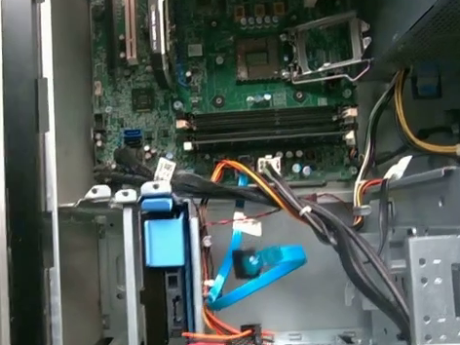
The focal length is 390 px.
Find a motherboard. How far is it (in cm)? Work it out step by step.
Pixel: (236, 64)
Endpoints: (94, 77), (357, 77)
Size in pixels = 357 − 94 = 263 px
Physical size ≈ 24.2 cm
Depth = focal length × physical size / size in pixels = 390 × 24.2 / 263 = 35.9 cm
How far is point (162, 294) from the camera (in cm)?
22.4
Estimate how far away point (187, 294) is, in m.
0.230
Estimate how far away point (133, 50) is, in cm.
35.7
